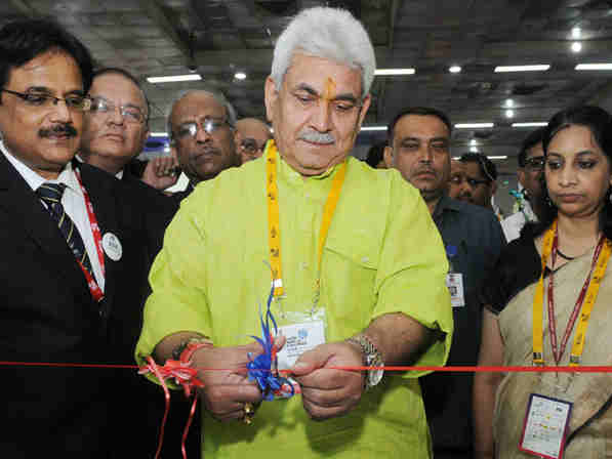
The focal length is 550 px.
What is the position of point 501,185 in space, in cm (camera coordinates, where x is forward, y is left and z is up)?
(2348, -849, 189)

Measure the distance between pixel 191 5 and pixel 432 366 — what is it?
9585 millimetres

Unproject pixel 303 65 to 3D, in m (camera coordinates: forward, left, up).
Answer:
(1.42, 0.01, 0.43)

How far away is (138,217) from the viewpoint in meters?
2.10

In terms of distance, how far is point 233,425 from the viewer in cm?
141

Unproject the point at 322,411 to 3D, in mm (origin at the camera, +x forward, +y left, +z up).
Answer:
(1138, -34, -379)

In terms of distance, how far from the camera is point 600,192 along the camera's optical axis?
6.86ft

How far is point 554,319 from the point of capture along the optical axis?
6.63ft

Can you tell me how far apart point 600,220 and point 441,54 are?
10.3 meters

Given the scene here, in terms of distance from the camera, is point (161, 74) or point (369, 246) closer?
point (369, 246)

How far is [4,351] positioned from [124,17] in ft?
30.9

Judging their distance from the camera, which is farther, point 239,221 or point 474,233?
point 474,233

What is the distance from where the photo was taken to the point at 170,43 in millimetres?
10877

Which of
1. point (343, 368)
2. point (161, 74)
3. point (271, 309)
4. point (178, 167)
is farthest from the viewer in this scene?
point (161, 74)

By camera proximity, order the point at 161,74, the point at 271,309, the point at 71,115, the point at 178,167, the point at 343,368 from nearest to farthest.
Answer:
the point at 343,368 < the point at 271,309 < the point at 71,115 < the point at 178,167 < the point at 161,74

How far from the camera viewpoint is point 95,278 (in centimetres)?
175

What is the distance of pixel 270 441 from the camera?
53.7 inches

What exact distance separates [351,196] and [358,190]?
0.03 meters

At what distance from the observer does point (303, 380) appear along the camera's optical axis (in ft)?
3.71

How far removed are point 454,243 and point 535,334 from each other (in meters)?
0.79

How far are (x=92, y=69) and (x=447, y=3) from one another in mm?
8612

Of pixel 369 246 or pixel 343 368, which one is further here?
pixel 369 246

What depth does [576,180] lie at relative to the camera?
2089 millimetres
